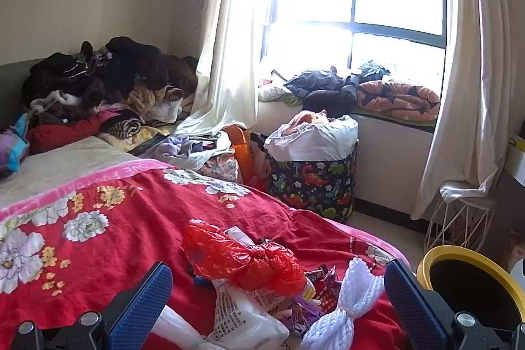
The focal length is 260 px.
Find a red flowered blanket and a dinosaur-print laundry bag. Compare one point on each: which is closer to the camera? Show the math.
Red flowered blanket: at (55, 262), depth ≈ 29.9 cm
Dinosaur-print laundry bag: at (318, 186), depth ≈ 130.4 cm
Comparison: 29.9 < 130.4
Closer: red flowered blanket
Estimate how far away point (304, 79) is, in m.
1.698
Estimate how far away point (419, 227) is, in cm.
145.2
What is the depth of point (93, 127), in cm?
127.1
